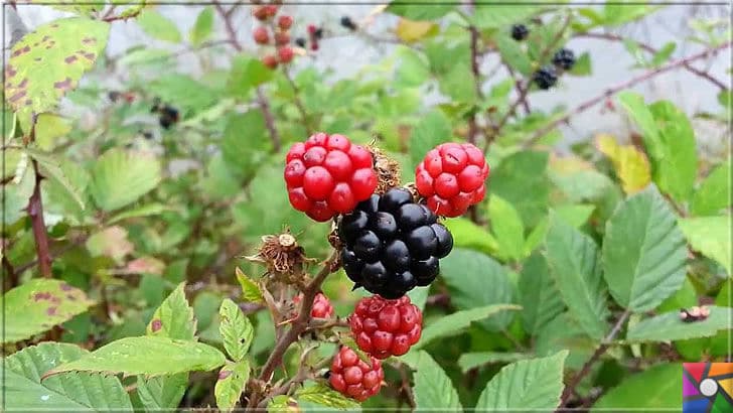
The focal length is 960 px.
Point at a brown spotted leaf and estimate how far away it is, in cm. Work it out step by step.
Location: (51, 63)
Edge pixels: (10, 106), (95, 20)
Apparent size = √((95 - 10)² + (106 - 20)²) = 121 px
Real size ≈ 2.5 cm
Depth = focal length × real size / apparent size = 960 × 2.5 / 121 = 19.8 cm
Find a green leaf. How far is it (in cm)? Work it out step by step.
Location: (146, 358)
Edge pixels: (45, 374), (221, 354)
Apparent size = √((221 - 45)² + (374 - 354)²) = 177 px
Real size ≈ 2.9 cm
Depth = focal length × real size / apparent size = 960 × 2.9 / 177 = 15.7 cm
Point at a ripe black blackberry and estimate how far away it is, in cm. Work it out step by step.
Location: (393, 244)
Edge pixels: (344, 245), (452, 243)
Apparent size = √((452 - 344)² + (245 - 243)²) = 108 px
Real size ≈ 1.8 cm
Depth = focal length × real size / apparent size = 960 × 1.8 / 108 = 16.0 cm
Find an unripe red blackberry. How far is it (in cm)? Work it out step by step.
Location: (328, 175)
Edge pixels: (285, 180), (374, 170)
Apparent size = √((374 - 285)² + (180 - 170)²) = 90 px
Real size ≈ 1.5 cm
Depth = focal length × real size / apparent size = 960 × 1.5 / 90 = 16.0 cm
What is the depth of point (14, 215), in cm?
24.1
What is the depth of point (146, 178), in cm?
28.0
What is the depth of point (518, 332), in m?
0.261
